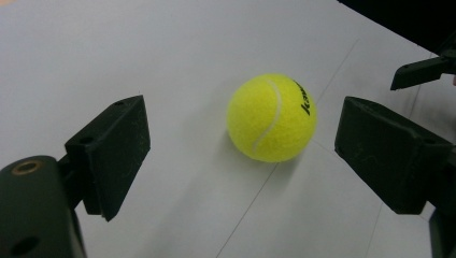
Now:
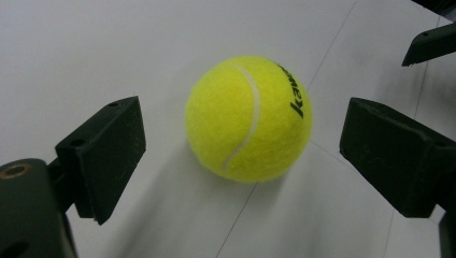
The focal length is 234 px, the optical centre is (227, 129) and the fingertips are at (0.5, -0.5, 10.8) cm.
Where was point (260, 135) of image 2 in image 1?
[280, 123]
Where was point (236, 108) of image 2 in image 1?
[265, 105]
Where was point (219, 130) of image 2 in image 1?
[254, 119]
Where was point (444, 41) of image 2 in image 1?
[421, 73]
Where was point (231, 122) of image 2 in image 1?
[262, 113]
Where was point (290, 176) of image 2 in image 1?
[300, 167]
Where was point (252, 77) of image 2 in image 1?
[276, 87]
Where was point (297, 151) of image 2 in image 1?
[305, 137]
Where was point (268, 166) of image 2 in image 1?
[284, 145]
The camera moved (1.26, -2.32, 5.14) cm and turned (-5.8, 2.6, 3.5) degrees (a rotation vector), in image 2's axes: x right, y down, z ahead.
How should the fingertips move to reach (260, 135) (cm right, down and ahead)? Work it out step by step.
Match in image 1: (280, 123)
Lens distortion: small
Without the rotation = (280, 123) rotated by (5.8, -2.6, -3.5) degrees = (268, 96)
Shift in y = 96 - 135 = -39 px
Pixels from centre = 96 - 129 = -33 px
Depth = (focal length * move down - pixels from centre * move ahead) / shift = (234 * (-2.32) - (-33) * 5.14) / (-39) = (-542.88 - (-169.62)) / (-39) = -373.26 / (-39) = 9.6 cm
Right of the camera = (x - centre x) * depth / focal length = (260 - 227) * 9.6 / 234 = 1.4 cm
Down from the camera = (y - centre y) * depth / focal length = (135 - 129) * 9.6 / 234 = 0.2 cm
Offset = (right, down, depth) - fingertips = (1.4, 0.2, 9.6) - (0.5, -0.5, 10.8) = (0.9, 0.7, -1.2) cm
Would the fingertips close on that exact spot? yes
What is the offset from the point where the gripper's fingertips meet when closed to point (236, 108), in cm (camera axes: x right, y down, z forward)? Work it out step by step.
Match in image 1: (265, 105)
Lens distortion: small
Without the rotation = (265, 105) rotated by (5.8, -2.6, -3.5) degrees = (252, 79)
Shift in y = 79 - 108 = -29 px
Pixels from centre = 79 - 129 = -50 px
Depth = (focal length * move down - pixels from centre * move ahead) / shift = (234 * (-2.32) - (-50) * 5.14) / (-29) = (-542.88 - (-257)) / (-29) = -285.88 / (-29) = 9.9 cm
Right of the camera = (x - centre x) * depth / focal length = (236 - 227) * 9.9 / 234 = 0.4 cm
Down from the camera = (y - centre y) * depth / focal length = (108 - 129) * 9.9 / 234 = -0.9 cm
Offset = (right, down, depth) - fingertips = (0.4, -0.9, 9.9) - (0.5, -0.5, 10.8) = (-0.1, -0.4, -0.9) cm
Would the fingertips close on that exact spot? yes
